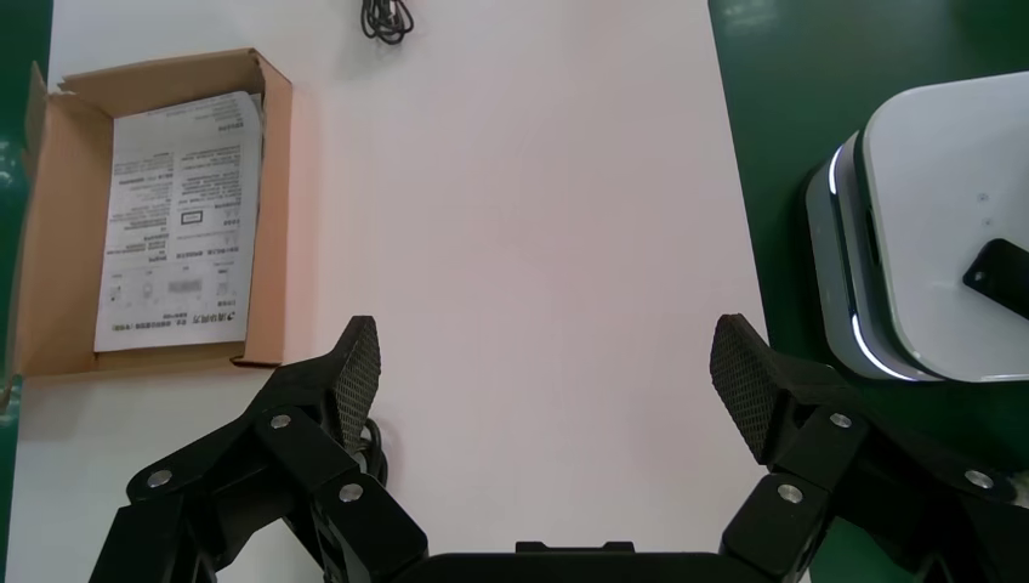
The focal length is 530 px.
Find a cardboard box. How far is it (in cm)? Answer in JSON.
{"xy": [69, 115], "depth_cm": 43.2}
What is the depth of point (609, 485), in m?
0.358
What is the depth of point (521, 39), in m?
0.419
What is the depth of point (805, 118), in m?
0.432
